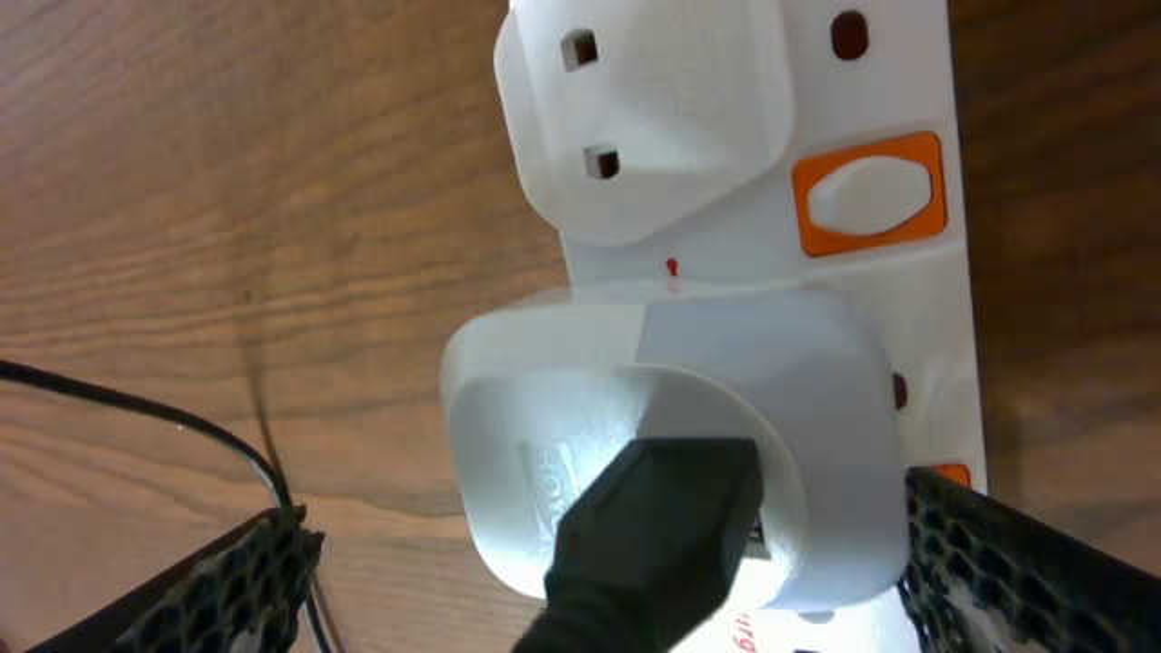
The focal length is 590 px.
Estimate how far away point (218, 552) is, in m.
0.078
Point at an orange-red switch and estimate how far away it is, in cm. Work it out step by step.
Pixel: (871, 193)
Edges: (796, 208), (943, 181)
Size in pixels = sqrt((943 - 796)^2 + (208 - 181)^2) = 149 px
True size ≈ 2.2 cm
Distance = focal length * true size / size in pixels = 590 * 2.2 / 149 = 8.7 cm
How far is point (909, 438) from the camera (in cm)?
9.6
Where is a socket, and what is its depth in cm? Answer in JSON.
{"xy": [728, 109], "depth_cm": 8.9}
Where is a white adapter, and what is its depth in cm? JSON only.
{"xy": [599, 409], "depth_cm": 7.7}
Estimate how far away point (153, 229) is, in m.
0.204
